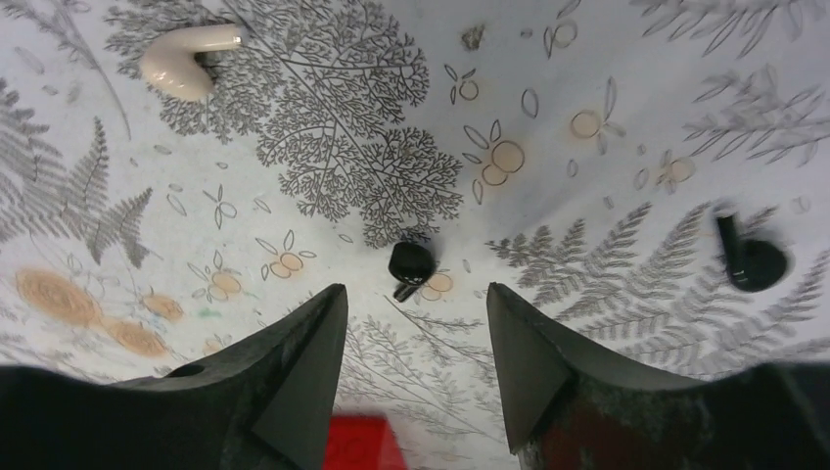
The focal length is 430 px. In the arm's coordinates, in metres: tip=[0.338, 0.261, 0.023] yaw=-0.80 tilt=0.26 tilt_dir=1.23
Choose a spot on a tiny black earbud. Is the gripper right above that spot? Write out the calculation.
Tiny black earbud: at (413, 266)
Spot straight below the gripper: (419, 274)
Gap right in the image ≈ -0.002 m
Gap up in the image ≈ 0.002 m
Image right, in the arm's axes = (cos(yaw), sin(yaw)) = (cos(-0.80), sin(-0.80)) = (0.697, -0.717)
Image up, in the arm's axes = (-sin(yaw), cos(yaw)) = (0.717, 0.697)
Move = gap right · image right + gap up · image up = -0.002 · (0.697, -0.717) + 0.002 · (0.717, 0.697) = (0.000, 0.003) m
Target = tip + move = (0.338, 0.261) + (0.000, 0.003) = (0.338, 0.264) m
Distance to move = √(0.000² + 0.003²) = 0.003 m
Lined up (within 0.02 m)? 0.003 < 0.02, so yes
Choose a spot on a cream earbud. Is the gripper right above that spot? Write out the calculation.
Cream earbud: at (174, 73)
Spot straight below the gripper: (419, 274)
Gap right in the image ≈ -0.069 m
Gap up in the image ≈ 0.071 m
Image right, in the arm's axes = (cos(yaw), sin(yaw)) = (cos(-0.80), sin(-0.80)) = (0.697, -0.717)
Image up, in the arm's axes = (-sin(yaw), cos(yaw)) = (0.717, 0.697)
Move = gap right · image right + gap up · image up = -0.069 · (0.697, -0.717) + 0.071 · (0.717, 0.697) = (0.003, 0.099) m
Target = tip + move = (0.338, 0.261) + (0.003, 0.099) = (0.341, 0.360) m
Distance to move = √(0.003² + 0.099²) = 0.099 m
Lined up (within 0.02 m)? 0.099 ≥ 0.02, so no
